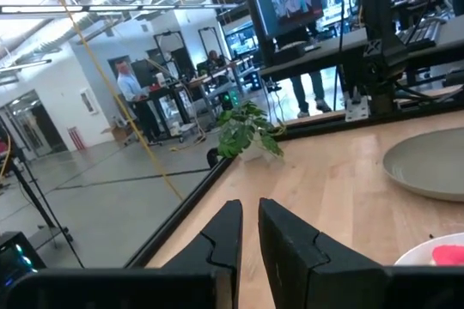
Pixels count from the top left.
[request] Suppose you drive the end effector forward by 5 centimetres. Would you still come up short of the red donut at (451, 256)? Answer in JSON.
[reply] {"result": true}
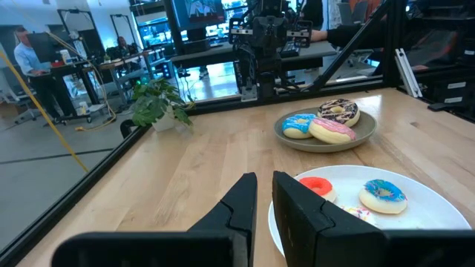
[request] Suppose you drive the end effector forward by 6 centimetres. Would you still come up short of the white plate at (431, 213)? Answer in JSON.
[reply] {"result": true}
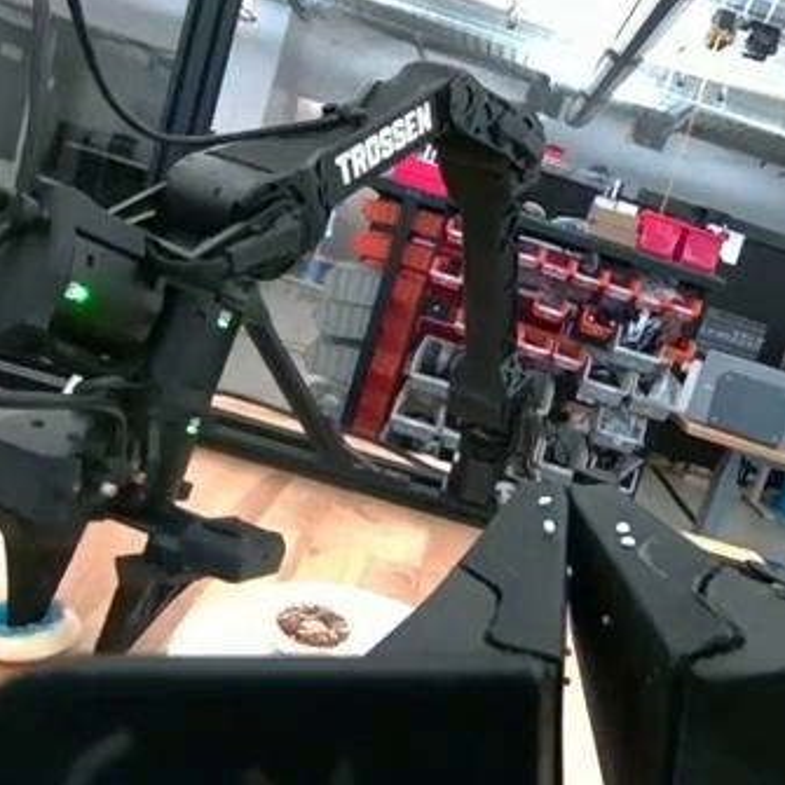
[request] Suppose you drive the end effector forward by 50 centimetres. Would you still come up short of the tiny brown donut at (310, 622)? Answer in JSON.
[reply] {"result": false}
